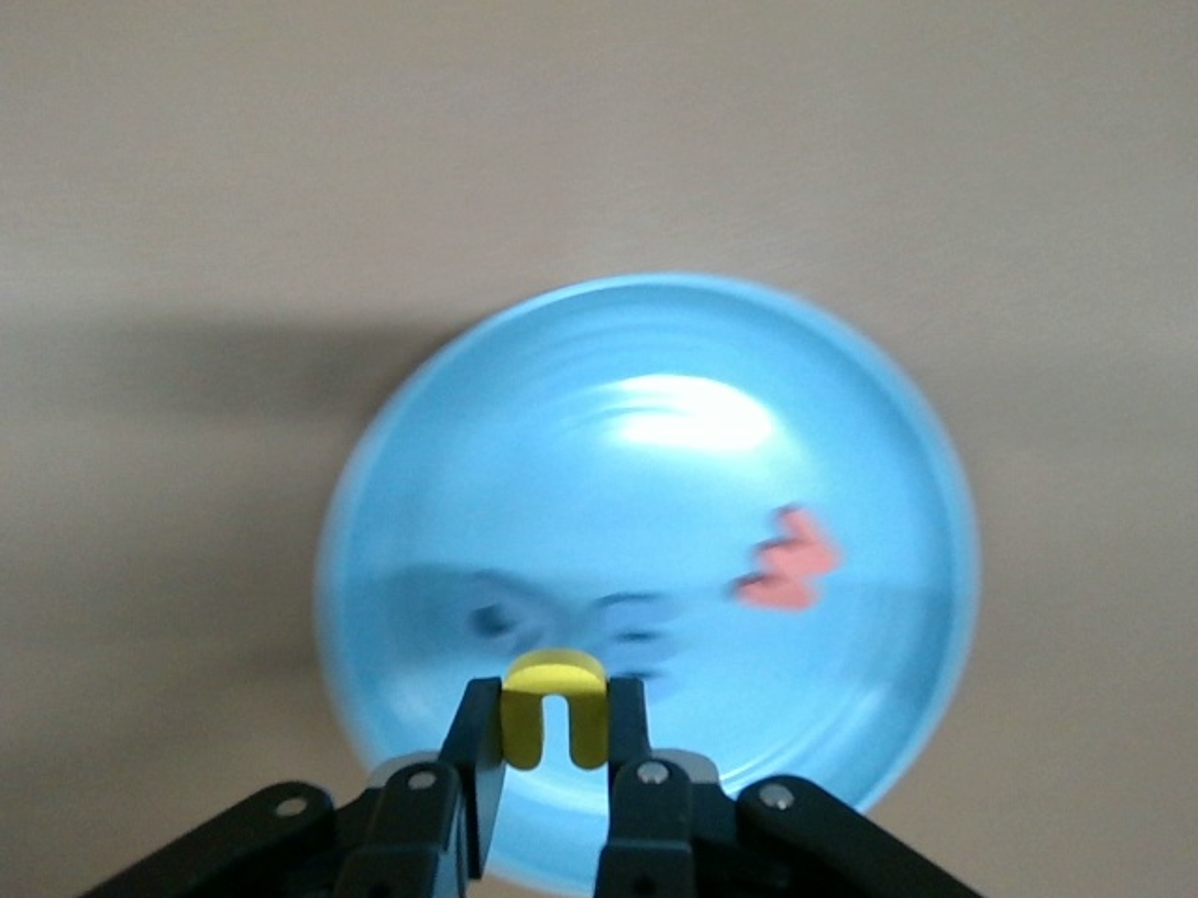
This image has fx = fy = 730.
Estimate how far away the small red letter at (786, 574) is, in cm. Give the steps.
True size: about 3.1 cm
Endpoints: (768, 607), (816, 525)
Size in the image = sqrt((816 - 768)^2 + (607 - 525)^2) = 95 px
Distance = focal length * true size / size in the image = 730 * 3.1 / 95 = 23.8 cm
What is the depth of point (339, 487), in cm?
22.9
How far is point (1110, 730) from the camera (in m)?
0.26
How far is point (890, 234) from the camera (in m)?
0.23
